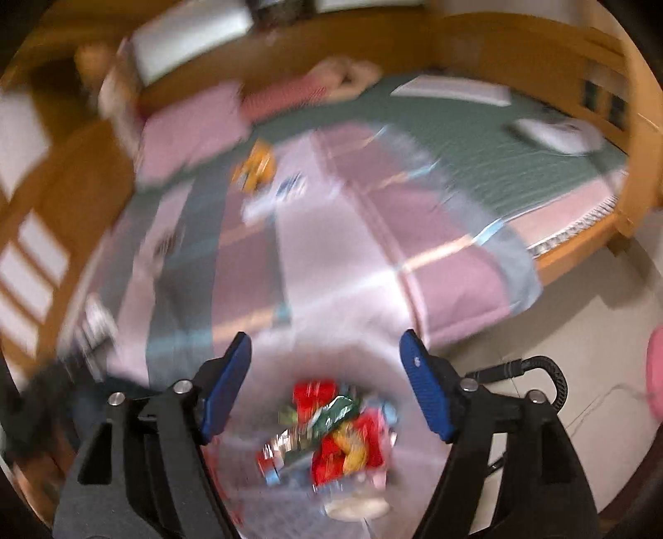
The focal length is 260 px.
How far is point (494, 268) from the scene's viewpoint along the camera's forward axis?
29.1 centimetres

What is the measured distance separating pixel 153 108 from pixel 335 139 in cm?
131.8

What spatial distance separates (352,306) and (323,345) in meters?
0.095

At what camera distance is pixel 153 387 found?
29.7 centimetres

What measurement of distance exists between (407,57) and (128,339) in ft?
6.214

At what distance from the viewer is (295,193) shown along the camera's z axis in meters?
0.487

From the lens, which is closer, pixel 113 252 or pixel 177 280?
pixel 177 280

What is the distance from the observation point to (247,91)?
116.8 centimetres

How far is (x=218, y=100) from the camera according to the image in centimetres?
88.6

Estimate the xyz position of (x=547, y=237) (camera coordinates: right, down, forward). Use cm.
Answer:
(35.2, -5.1, 29.6)

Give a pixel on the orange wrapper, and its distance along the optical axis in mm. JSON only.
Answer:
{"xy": [255, 165], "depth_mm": 532}

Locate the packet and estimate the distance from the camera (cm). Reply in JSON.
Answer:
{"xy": [281, 191], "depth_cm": 50.6}

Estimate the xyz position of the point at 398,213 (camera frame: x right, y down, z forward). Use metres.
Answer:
(0.108, -0.085, 0.378)

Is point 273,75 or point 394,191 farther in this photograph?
point 273,75

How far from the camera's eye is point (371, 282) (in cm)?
31.8

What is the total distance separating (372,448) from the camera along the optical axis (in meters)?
0.223

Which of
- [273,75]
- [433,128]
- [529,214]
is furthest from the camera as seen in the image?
[273,75]

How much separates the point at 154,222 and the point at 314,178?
1.677 ft

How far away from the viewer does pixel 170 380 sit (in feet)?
0.995
